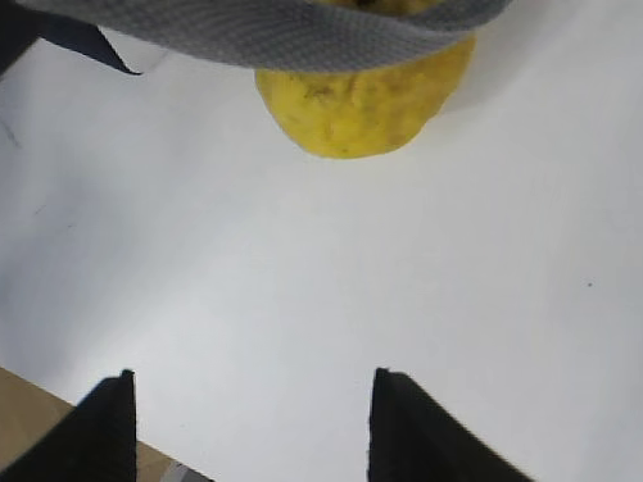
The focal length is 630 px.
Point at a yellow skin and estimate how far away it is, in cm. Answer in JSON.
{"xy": [370, 112], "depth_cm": 21.7}
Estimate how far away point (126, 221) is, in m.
0.335
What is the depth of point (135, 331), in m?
0.349
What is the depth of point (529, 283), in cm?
25.9
